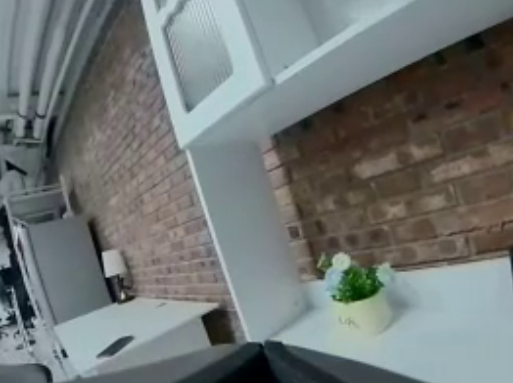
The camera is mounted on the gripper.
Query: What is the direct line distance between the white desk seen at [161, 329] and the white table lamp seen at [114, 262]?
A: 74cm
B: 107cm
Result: B
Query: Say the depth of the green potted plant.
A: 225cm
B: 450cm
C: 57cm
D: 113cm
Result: C
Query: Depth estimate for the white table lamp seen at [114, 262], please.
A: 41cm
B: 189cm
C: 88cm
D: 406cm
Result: B
